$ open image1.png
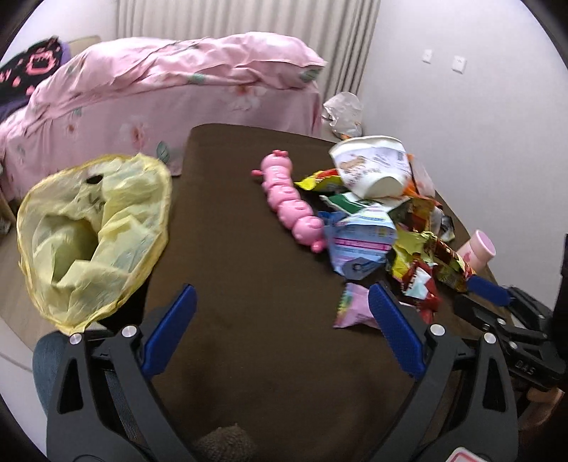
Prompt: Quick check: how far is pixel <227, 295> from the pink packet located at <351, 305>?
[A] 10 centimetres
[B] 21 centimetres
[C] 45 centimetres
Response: [A]

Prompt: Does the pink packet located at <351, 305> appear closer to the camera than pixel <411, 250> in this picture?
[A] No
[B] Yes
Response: [B]

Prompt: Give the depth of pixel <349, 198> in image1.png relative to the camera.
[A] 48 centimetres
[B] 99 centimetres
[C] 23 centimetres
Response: [C]

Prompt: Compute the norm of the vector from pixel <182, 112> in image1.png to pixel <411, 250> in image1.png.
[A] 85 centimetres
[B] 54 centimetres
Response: [B]

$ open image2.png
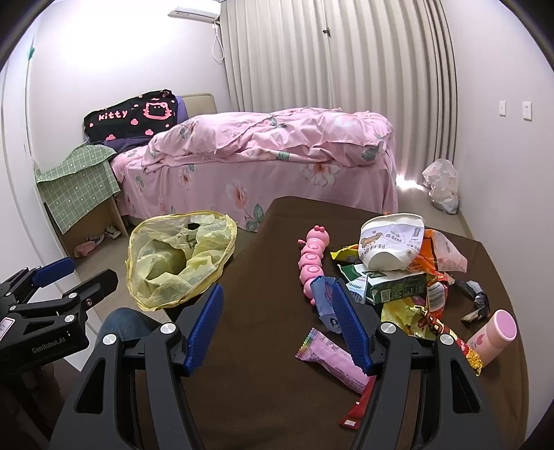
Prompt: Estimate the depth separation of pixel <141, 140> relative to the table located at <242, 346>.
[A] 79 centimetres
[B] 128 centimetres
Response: [B]

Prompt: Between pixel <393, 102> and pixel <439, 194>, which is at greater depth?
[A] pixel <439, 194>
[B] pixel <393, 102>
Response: [B]

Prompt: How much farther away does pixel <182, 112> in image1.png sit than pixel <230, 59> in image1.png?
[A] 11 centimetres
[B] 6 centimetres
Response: [B]

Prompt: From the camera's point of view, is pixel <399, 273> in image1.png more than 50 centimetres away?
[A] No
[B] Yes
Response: [A]

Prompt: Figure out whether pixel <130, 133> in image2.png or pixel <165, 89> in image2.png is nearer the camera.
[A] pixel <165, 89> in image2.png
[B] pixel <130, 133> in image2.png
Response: [B]

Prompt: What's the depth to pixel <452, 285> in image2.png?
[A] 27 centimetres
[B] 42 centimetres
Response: [A]

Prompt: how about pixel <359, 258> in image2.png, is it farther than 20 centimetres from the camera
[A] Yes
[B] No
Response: [A]

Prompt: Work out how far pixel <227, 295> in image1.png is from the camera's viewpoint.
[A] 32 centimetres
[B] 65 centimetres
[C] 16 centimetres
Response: [C]

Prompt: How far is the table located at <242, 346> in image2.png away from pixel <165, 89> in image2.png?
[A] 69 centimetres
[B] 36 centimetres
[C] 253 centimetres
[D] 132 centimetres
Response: [C]

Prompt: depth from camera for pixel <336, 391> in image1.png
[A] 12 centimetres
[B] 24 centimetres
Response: [A]

